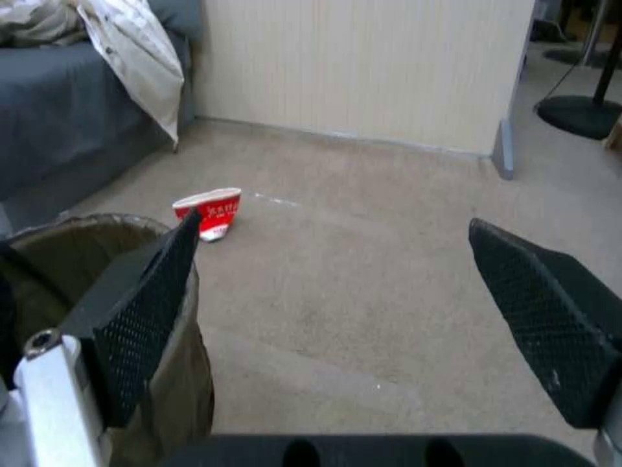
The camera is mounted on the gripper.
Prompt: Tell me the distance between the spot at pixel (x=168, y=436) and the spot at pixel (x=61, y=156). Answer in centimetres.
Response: roughly 76.6 centimetres

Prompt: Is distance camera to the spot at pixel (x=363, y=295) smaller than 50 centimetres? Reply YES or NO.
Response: NO

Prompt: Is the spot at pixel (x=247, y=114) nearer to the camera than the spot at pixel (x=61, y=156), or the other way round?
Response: the spot at pixel (x=61, y=156)

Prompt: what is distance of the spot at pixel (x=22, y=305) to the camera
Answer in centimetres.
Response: roughly 34.9 centimetres

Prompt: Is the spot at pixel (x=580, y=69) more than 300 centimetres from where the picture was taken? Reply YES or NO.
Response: NO

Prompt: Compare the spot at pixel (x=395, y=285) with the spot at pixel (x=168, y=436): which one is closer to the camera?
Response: the spot at pixel (x=168, y=436)

